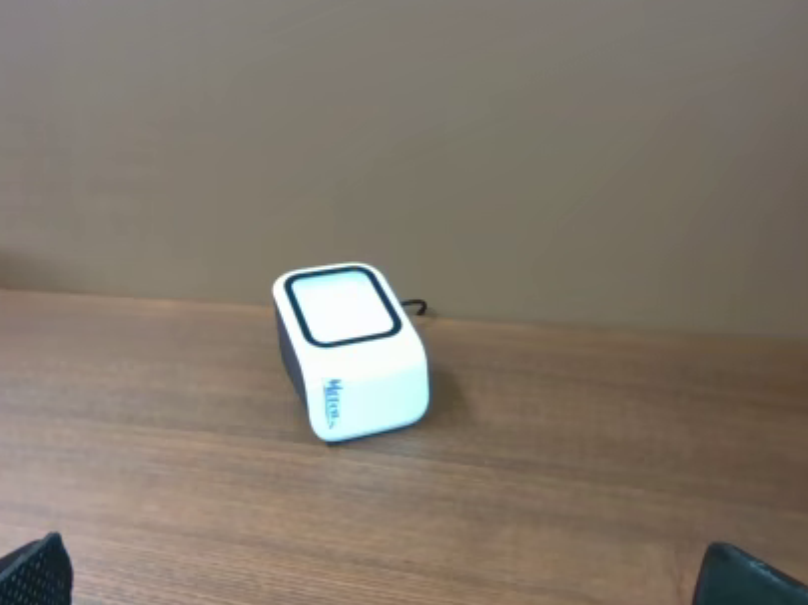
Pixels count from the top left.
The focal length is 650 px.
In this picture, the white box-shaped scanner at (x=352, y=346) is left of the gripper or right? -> left
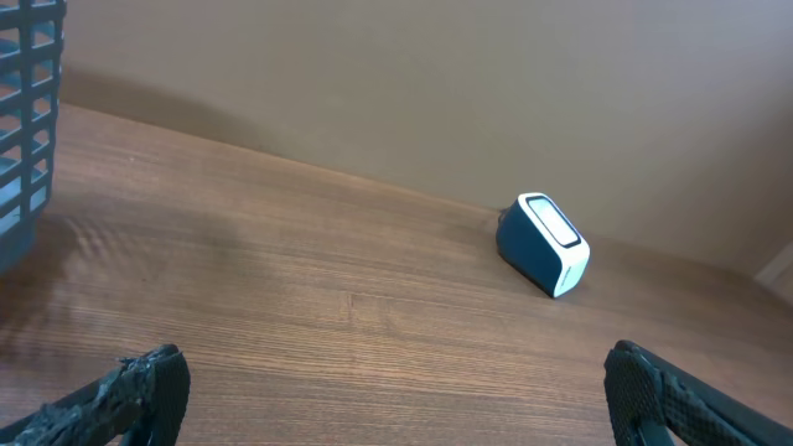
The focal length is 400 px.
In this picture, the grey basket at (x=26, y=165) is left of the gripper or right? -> left
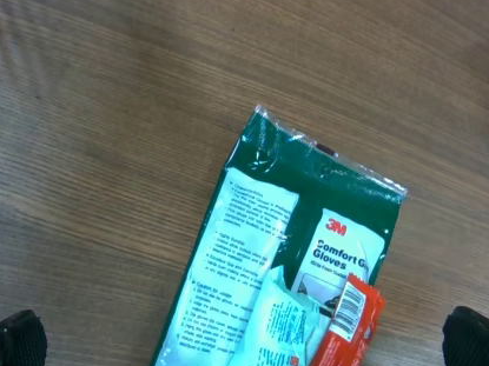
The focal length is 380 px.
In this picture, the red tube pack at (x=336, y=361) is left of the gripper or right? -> right
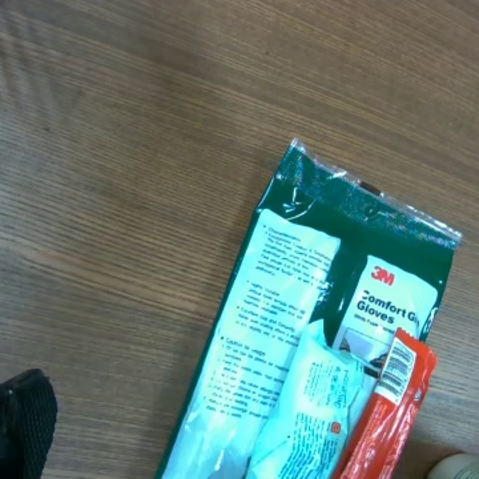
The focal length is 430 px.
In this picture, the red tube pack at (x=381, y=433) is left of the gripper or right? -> right
